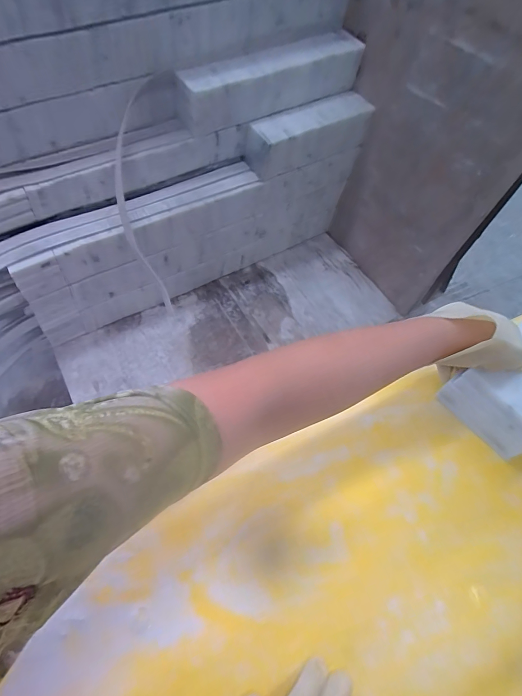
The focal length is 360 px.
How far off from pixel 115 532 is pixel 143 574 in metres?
0.235

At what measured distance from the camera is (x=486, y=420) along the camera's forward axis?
1.293ft

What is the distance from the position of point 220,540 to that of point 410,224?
3.185 feet

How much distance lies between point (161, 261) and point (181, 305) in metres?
0.183

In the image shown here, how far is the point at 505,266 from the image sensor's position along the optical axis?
1505 millimetres

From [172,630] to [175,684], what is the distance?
3.9 cm

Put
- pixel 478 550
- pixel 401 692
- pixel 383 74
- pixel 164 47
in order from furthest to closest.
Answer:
1. pixel 383 74
2. pixel 164 47
3. pixel 478 550
4. pixel 401 692

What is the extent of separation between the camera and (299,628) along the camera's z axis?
1.099 ft

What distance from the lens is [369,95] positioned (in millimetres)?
1010

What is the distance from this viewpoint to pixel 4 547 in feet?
0.453

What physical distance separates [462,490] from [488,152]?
2.496 ft

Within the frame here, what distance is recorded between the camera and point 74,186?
0.846 metres

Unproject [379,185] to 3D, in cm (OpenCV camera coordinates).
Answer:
(34.7, -47.7, 104.8)

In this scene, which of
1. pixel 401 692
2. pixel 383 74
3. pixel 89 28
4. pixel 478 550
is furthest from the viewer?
pixel 383 74

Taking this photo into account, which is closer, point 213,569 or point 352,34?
point 213,569

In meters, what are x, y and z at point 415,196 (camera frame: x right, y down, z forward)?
(0.420, -0.411, 0.970)

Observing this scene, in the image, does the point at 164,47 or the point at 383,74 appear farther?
the point at 383,74

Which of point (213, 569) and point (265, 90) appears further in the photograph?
point (265, 90)

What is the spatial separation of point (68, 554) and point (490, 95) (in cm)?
102.1

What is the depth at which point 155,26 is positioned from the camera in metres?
0.783

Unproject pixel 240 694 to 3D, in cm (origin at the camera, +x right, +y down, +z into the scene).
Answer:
(-1.8, 30.2, 31.1)

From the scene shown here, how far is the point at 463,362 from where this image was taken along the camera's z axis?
1.062 feet

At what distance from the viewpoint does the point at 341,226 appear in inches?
49.24
